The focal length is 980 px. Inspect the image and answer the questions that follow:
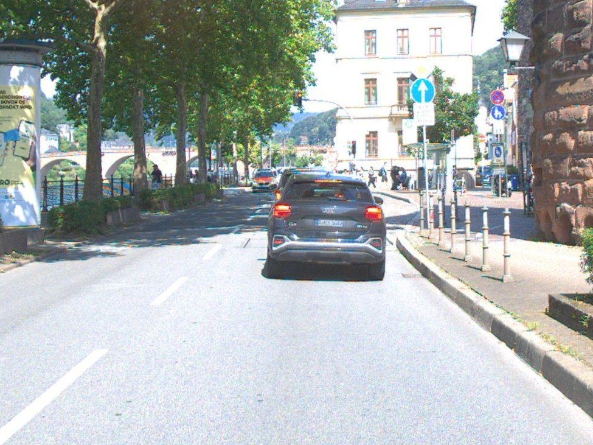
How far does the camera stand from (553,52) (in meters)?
17.7

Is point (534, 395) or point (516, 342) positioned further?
point (516, 342)

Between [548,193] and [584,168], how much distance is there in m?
1.37

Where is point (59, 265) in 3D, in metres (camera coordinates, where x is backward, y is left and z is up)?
(-18.37, 4.38, -0.74)

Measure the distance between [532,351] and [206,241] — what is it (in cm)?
1395

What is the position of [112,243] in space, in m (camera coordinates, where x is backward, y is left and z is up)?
(-23.06, 4.28, -0.46)

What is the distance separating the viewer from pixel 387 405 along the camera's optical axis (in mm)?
6700

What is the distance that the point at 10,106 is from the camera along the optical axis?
21677mm

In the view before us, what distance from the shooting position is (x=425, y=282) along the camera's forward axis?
14.5m

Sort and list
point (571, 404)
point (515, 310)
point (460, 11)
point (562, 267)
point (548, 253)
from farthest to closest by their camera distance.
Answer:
point (460, 11)
point (548, 253)
point (562, 267)
point (515, 310)
point (571, 404)

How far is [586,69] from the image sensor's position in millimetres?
16722

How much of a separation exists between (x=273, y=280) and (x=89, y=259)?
5.76 metres

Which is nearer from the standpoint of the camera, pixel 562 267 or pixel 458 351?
pixel 458 351

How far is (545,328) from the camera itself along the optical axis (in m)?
8.72

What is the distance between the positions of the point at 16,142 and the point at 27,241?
107 inches

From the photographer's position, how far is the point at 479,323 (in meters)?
10.3

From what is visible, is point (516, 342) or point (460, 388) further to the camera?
point (516, 342)

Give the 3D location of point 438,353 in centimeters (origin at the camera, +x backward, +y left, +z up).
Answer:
(-867, -126, -110)

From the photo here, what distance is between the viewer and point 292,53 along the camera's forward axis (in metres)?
49.2

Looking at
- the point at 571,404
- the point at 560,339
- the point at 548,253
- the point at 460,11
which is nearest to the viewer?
the point at 571,404

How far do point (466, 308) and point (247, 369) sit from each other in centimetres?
430

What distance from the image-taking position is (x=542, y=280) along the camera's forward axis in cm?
1228

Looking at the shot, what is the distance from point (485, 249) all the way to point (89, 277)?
666 cm
